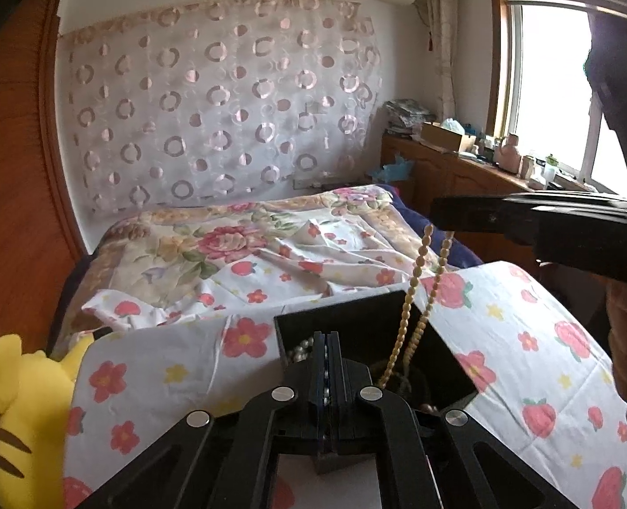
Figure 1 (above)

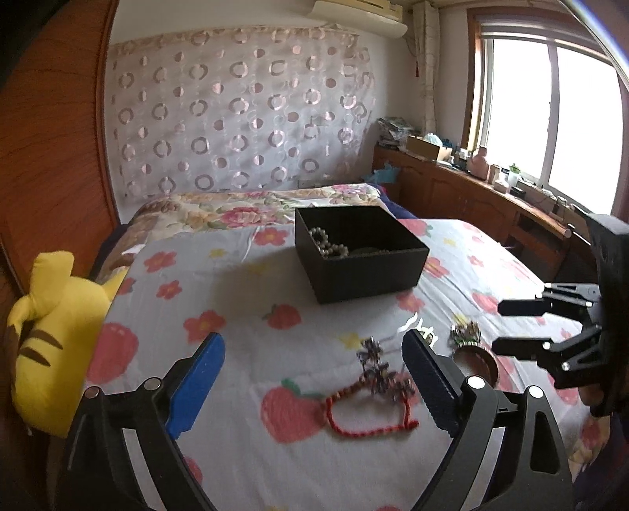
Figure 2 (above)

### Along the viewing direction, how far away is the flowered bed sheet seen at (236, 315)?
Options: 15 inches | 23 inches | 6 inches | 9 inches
9 inches

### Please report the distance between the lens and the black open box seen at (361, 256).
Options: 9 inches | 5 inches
9 inches

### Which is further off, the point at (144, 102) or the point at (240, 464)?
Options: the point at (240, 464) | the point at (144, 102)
the point at (144, 102)

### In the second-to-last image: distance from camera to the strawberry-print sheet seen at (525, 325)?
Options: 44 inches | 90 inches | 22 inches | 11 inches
11 inches

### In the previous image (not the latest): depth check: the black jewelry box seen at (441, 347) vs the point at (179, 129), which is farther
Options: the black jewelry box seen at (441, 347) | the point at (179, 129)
the point at (179, 129)

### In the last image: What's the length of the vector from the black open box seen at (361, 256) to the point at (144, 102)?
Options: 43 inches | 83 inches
83 inches

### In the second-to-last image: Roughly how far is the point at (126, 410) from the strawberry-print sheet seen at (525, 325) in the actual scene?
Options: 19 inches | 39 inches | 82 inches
19 inches

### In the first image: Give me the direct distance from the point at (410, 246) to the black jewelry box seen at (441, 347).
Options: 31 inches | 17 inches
31 inches

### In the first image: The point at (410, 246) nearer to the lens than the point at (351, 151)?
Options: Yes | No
Yes

